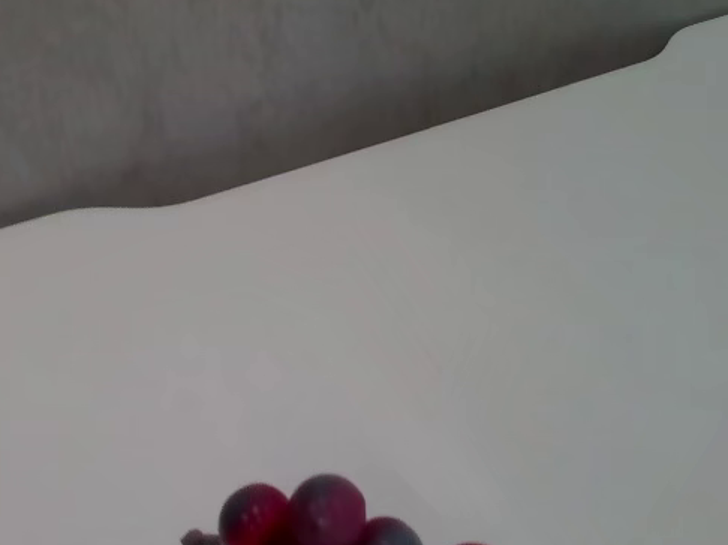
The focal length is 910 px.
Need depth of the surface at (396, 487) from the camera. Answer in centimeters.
31.5
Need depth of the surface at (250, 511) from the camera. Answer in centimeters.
22.3
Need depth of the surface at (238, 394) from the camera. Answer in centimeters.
34.2
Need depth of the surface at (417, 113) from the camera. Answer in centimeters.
50.9
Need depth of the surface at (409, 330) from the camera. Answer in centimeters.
36.9
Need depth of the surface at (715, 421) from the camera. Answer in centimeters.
34.0
